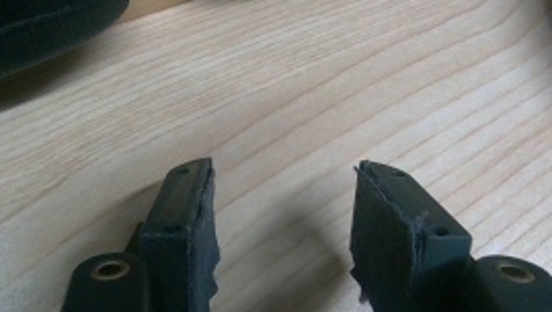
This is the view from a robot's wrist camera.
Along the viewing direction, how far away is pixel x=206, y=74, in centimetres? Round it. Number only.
13
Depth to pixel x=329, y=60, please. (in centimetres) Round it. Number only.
14
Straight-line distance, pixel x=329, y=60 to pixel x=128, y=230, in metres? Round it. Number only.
0.08
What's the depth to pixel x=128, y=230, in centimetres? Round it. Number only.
10
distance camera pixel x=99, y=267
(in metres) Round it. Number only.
0.07
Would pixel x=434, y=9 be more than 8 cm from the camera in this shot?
Yes
